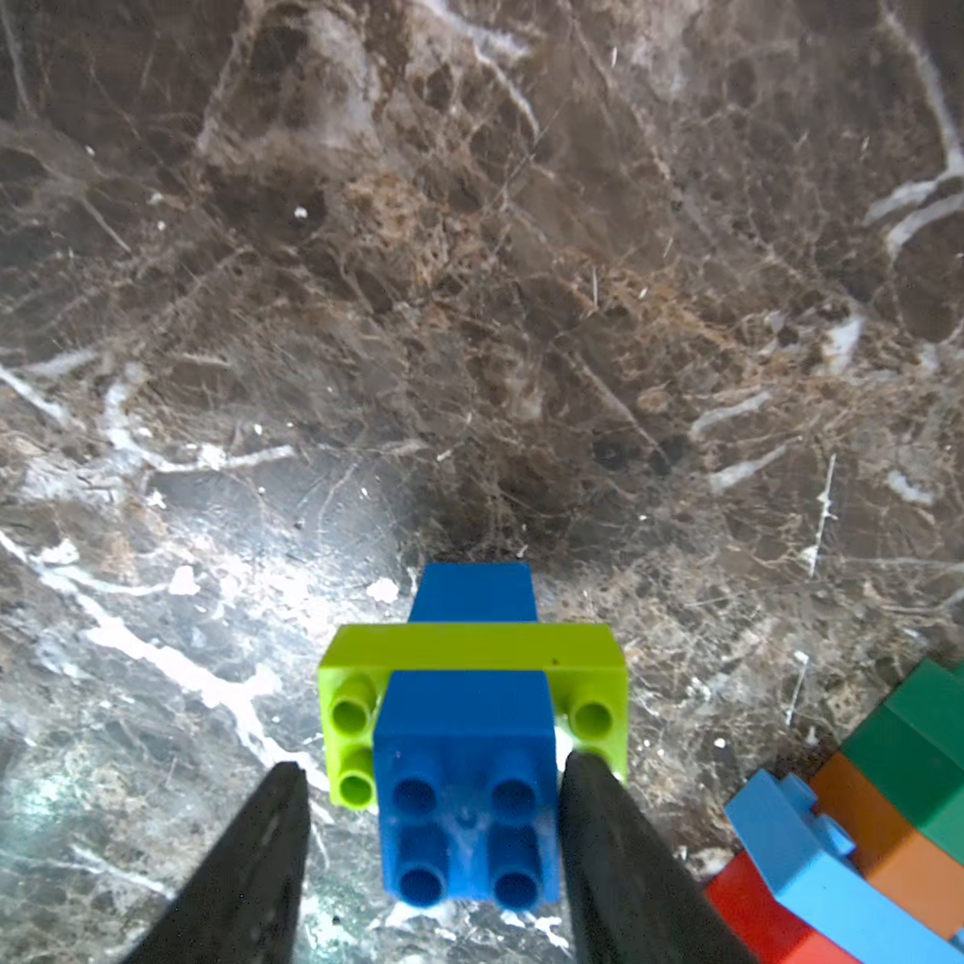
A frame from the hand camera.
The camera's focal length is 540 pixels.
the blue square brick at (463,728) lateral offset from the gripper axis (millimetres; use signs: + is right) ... +4
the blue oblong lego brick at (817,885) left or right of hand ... right
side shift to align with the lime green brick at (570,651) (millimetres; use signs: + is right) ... +27
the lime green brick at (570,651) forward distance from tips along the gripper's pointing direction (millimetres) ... 23
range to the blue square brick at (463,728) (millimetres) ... 93
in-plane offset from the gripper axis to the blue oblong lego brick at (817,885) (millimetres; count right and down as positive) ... (+105, +73)
